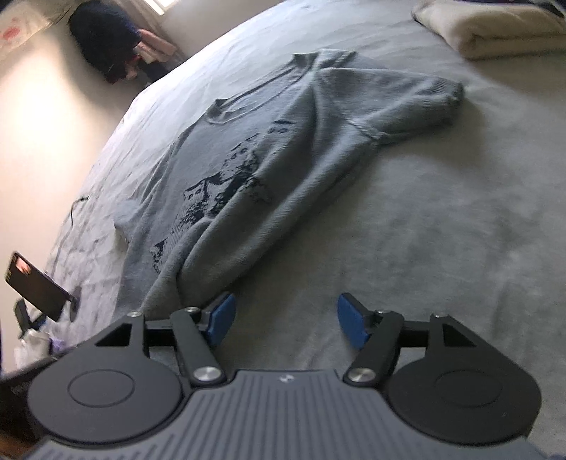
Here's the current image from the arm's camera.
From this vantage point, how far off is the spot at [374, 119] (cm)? 20.1cm.
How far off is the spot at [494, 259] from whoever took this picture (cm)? 11.3cm.
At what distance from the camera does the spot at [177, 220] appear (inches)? 11.5in.
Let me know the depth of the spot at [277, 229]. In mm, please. 193mm.
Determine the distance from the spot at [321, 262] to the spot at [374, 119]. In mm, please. 131mm.
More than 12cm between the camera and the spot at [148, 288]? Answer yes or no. Yes.
